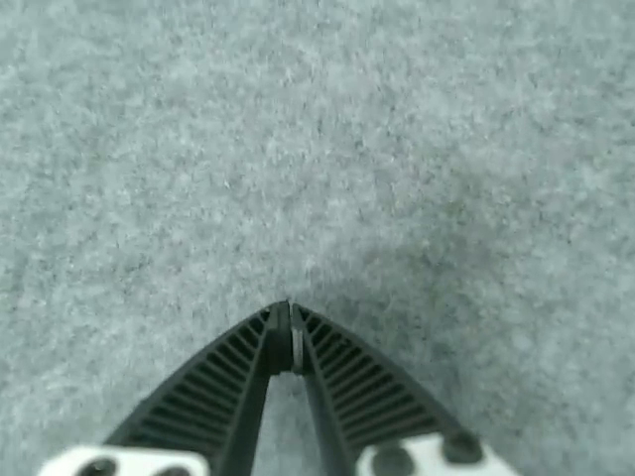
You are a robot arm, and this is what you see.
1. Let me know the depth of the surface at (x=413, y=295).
6.7 inches
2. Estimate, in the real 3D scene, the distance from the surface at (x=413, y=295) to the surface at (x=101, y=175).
5.3 inches
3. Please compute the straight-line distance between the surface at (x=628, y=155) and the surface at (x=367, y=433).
7.3 inches
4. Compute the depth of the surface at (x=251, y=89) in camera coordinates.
8.1 inches
